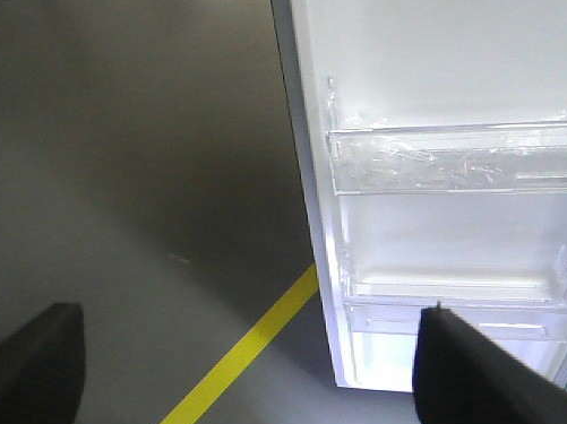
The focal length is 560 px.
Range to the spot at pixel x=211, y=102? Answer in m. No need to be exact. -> 1.86
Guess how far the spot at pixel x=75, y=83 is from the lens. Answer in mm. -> 2118
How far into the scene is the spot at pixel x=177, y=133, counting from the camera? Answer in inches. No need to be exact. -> 70
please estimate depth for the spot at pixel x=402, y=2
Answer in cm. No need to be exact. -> 46
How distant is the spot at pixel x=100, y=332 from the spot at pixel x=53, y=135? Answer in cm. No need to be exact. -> 89
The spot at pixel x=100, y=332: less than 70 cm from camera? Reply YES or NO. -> NO
